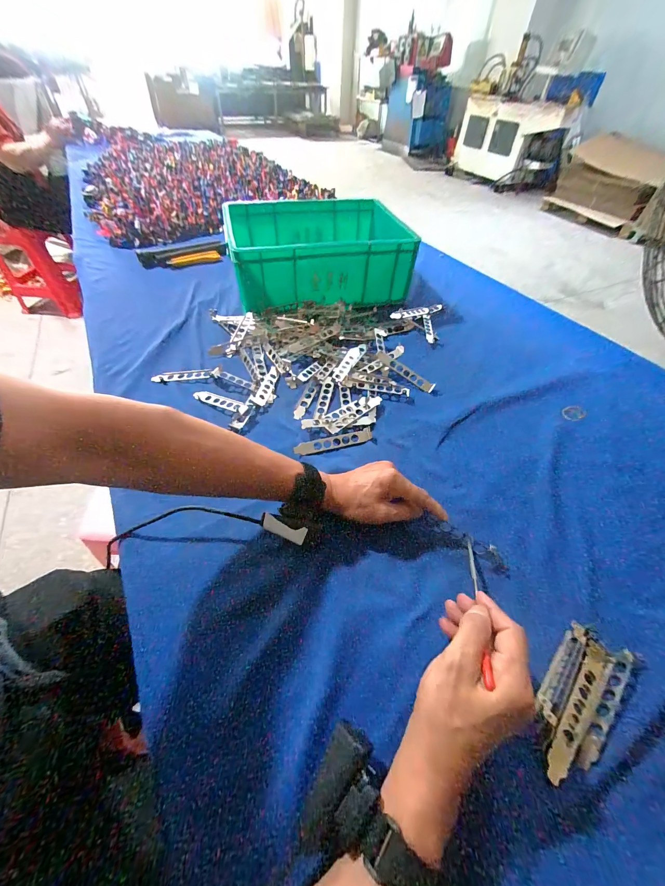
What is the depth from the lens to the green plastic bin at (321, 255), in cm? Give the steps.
Opposite edges: (227, 250), (420, 244)
True size across the line of sight ≈ 47.8 cm
Size in pixels = √((420 - 227)² + (250 - 244)²) = 193 px
Focal length ≈ 320 px
Distance = focal length · true size / size in pixels = 320 · 47.8 / 193 = 79.3 cm
